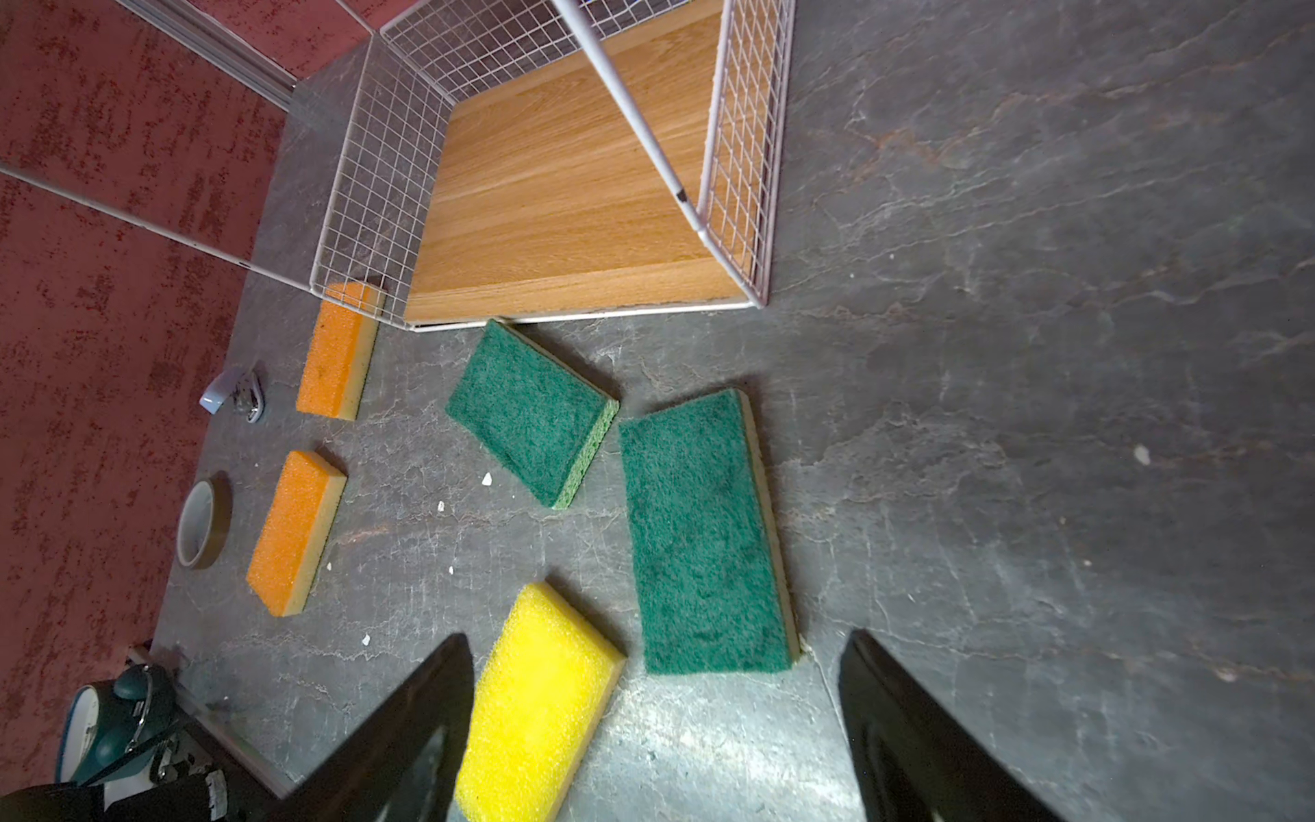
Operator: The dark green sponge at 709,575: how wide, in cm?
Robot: 7.1 centimetres
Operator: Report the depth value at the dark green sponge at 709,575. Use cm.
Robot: 21.4 centimetres
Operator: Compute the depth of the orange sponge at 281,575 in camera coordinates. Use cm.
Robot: 39.1 centimetres
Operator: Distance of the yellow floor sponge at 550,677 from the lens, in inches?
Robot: 9.6 inches
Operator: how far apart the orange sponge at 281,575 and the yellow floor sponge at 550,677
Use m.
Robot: 0.298 metres
